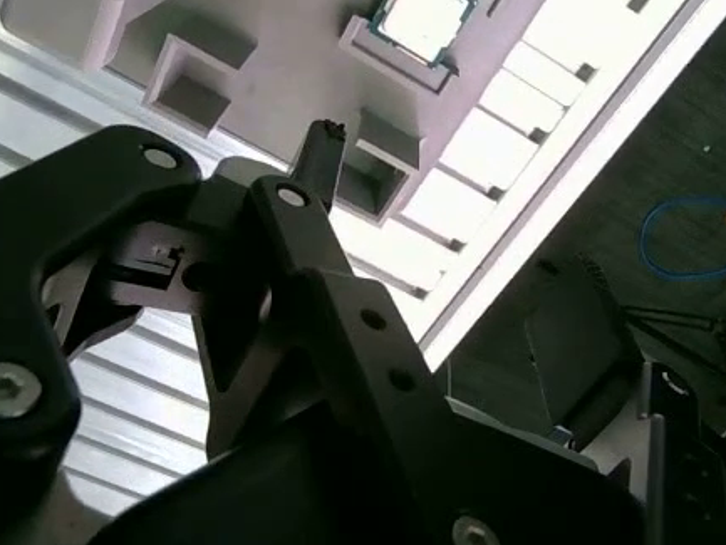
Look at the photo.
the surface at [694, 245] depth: 52.4 inches.
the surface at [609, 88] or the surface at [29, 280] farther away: The surface at [609, 88].
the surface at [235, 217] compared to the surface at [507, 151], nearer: The surface at [235, 217].
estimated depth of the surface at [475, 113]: 13.5 inches.
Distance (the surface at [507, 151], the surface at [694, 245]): 45.4 inches.
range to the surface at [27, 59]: 13.7 inches.
